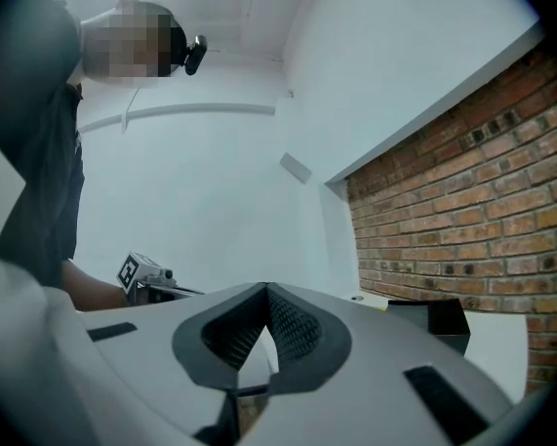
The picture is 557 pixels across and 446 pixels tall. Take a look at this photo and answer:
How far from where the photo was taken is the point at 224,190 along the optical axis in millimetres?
869

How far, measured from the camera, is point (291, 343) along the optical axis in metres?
0.080

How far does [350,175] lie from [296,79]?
105.5 centimetres

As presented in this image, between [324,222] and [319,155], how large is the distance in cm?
43.3

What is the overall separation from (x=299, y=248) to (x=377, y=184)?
1.938 feet

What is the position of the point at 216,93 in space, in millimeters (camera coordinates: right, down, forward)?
(-509, -1079, 889)

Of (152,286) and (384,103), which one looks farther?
(384,103)

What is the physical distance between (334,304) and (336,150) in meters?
0.840

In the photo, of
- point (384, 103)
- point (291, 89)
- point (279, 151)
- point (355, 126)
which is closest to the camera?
point (384, 103)

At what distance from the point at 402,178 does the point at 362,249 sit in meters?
0.449

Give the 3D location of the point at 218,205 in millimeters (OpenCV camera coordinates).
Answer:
(-369, -105, 842)

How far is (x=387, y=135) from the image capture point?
1.424ft

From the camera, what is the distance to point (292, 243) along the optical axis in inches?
37.15

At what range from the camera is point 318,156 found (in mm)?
893

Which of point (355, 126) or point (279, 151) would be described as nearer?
point (355, 126)

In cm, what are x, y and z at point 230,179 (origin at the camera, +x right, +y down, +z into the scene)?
(-31.0, -28.5, 89.1)

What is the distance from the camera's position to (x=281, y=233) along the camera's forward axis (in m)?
0.934

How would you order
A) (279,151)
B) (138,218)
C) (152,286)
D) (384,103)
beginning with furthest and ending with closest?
(279,151)
(138,218)
(384,103)
(152,286)

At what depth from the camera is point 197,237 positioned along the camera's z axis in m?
0.776

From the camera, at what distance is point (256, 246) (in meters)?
0.875

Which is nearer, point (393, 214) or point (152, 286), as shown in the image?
point (152, 286)

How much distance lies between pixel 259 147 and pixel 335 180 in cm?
58.4

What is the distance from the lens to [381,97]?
40.0 centimetres
